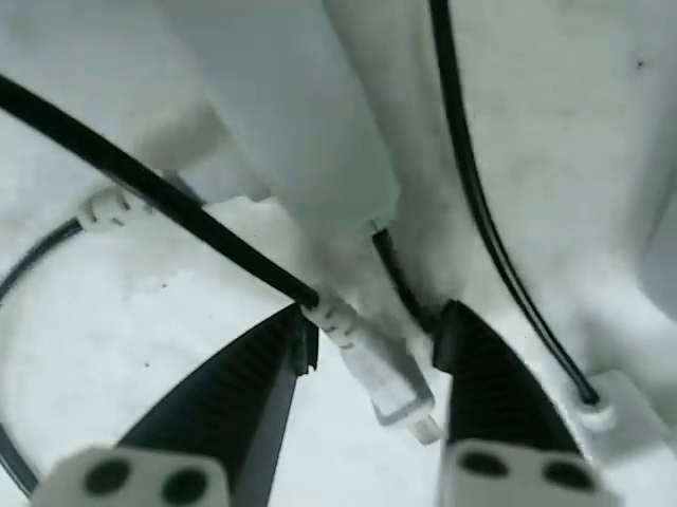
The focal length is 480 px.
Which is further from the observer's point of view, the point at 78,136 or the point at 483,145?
the point at 483,145

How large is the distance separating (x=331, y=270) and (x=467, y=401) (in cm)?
4.6

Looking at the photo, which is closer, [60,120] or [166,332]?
[60,120]

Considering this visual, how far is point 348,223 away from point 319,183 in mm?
11

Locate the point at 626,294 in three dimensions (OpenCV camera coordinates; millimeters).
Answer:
(73, 11, 126)

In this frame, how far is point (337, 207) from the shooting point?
0.328ft

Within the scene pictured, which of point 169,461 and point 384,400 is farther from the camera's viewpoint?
point 384,400

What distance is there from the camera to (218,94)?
0.088 metres

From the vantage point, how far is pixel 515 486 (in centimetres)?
7.0

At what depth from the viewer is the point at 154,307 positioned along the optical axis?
0.125m

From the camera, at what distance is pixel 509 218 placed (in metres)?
0.115

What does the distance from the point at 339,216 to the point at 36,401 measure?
0.359 feet

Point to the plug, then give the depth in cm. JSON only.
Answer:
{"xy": [383, 372], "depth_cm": 12.1}

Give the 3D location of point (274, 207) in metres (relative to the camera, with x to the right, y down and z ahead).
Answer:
(-0.018, -0.011, 0.113)

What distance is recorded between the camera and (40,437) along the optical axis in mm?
146

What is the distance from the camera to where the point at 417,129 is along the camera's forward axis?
0.105 meters

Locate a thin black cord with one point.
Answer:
(160,190)

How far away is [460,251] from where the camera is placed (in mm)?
119

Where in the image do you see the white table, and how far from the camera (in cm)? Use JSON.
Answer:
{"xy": [128, 350], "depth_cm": 13.1}

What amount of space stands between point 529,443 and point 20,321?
12.6 cm
